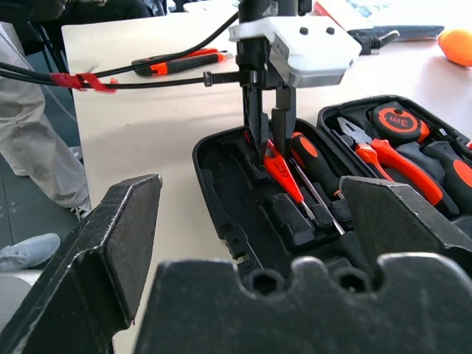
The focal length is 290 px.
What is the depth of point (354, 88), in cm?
38.3
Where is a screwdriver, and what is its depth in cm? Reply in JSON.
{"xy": [305, 153], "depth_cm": 28.7}
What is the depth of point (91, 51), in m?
0.48
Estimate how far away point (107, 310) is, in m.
0.06
